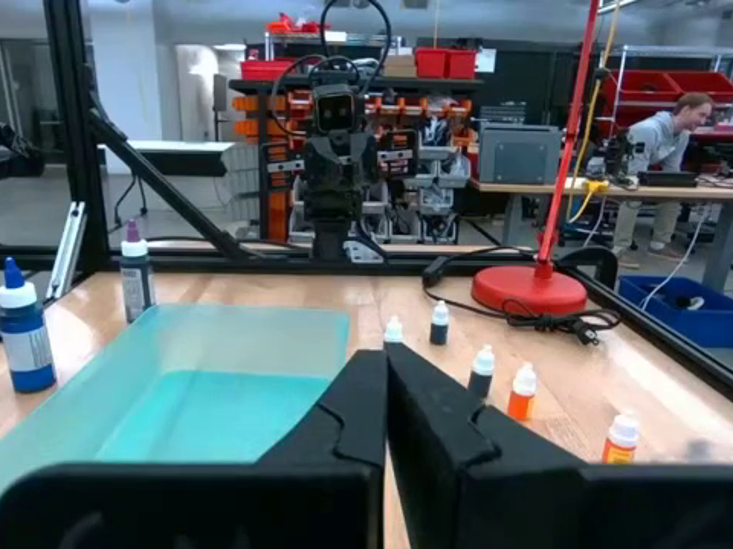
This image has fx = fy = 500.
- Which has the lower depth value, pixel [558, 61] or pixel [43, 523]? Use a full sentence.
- In the depth comparison of pixel [558, 61] and pixel [43, 523], the closer one is pixel [43, 523].
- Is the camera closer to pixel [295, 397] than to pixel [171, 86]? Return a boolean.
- true
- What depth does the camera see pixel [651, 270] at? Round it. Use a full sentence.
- From where the picture was taken, pixel [651, 270] is about 10 feet away.
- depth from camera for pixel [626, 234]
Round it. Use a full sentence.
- From the look of it, pixel [626, 234] is 11 feet from the camera.
